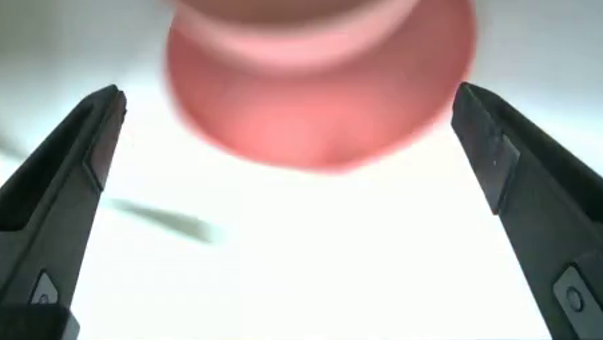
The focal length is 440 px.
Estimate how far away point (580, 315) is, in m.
0.075
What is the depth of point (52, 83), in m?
0.275
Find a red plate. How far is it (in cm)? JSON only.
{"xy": [322, 121], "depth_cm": 20.8}
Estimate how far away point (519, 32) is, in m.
0.208
